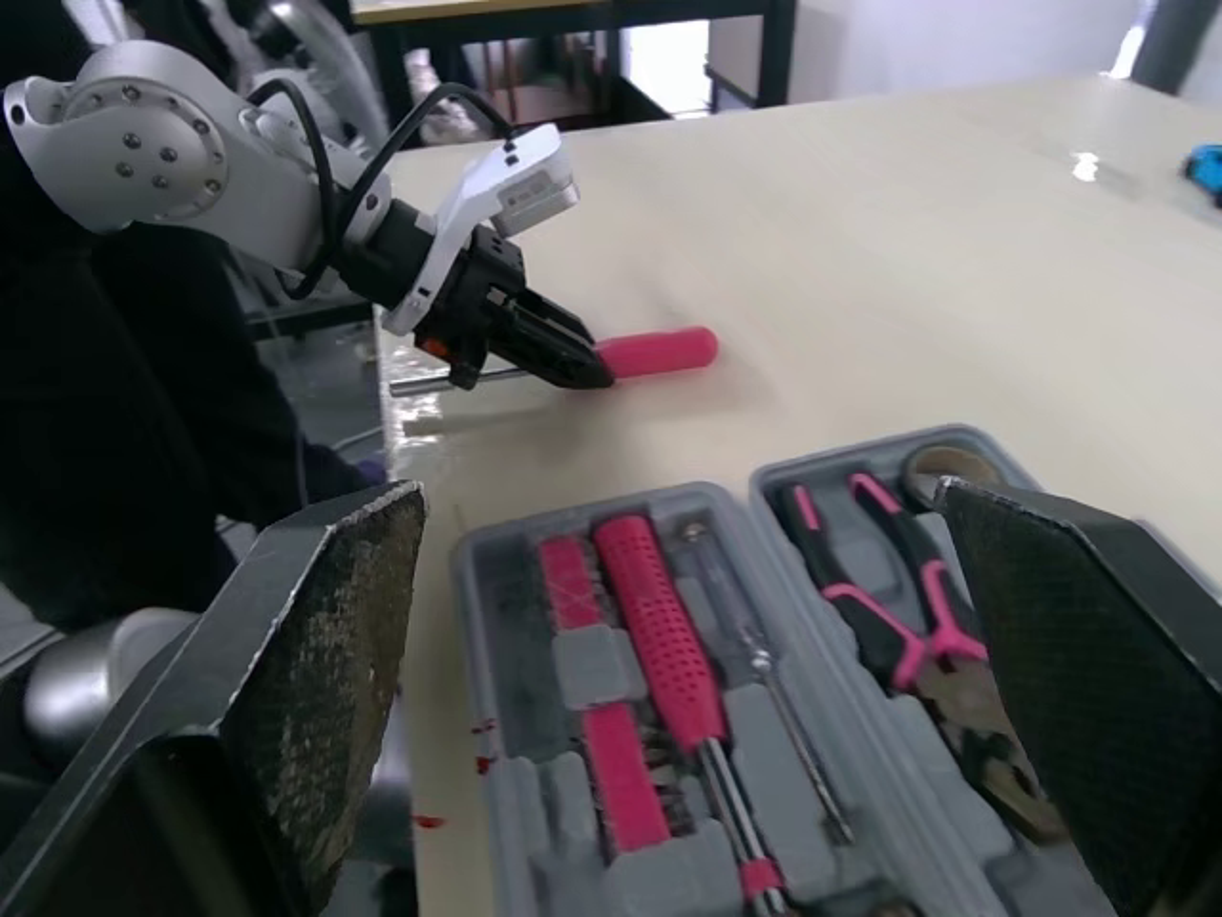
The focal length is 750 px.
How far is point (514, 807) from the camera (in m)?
0.22
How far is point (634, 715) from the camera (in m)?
0.24
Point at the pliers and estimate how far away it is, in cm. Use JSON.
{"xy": [940, 667], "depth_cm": 25.2}
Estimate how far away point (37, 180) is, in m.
0.28
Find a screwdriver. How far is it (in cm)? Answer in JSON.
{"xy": [718, 577], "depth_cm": 28.8}
